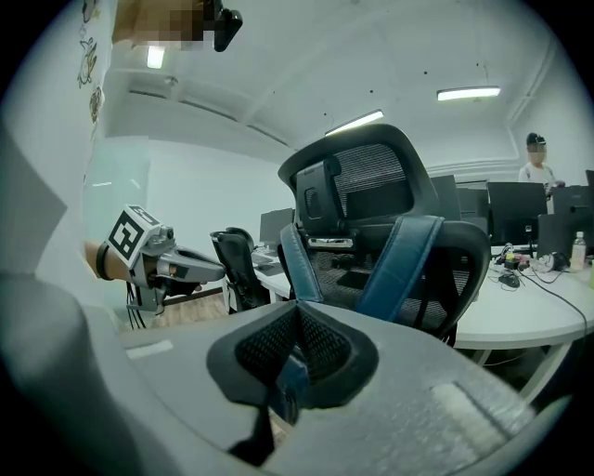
quick q: the spot at (421, 217) farther from cam than the spot at (225, 181)? Answer yes or no.
No.
Is the spot at (311, 272) less than 400 millimeters from the camera? Answer yes or no.
Yes.
Would the spot at (251, 171) be farther from the viewpoint than the spot at (389, 197)? Answer yes or no.
Yes.
Tell me the distance from the camera to the spot at (307, 296). (Unit: mm)
261 millimeters.
Distance between the spot at (389, 197) and the spot at (314, 202) please
(Unit: mm)
124 millimeters.
What is the distance between the camera and the spot at (314, 202) (mm)?
221 millimeters.
